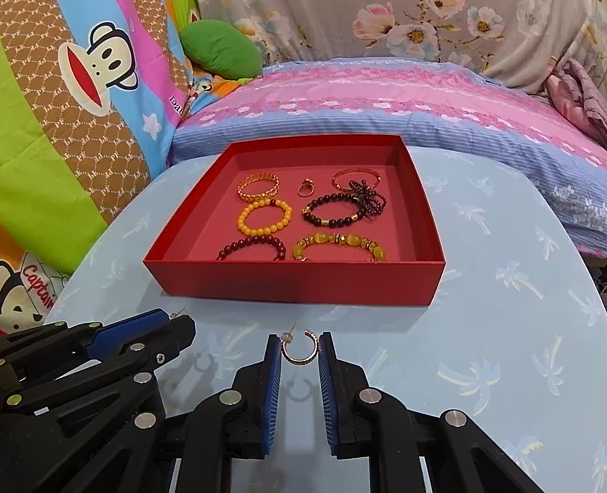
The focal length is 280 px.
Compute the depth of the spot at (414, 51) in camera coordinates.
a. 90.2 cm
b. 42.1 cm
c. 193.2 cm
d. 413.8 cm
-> a
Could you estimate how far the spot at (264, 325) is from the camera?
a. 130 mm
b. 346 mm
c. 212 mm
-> c
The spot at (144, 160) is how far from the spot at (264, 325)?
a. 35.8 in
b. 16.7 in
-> b
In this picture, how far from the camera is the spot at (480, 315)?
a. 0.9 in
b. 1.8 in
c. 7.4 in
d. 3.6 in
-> c
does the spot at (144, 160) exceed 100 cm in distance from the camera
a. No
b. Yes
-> a
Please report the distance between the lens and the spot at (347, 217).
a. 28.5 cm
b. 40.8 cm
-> a
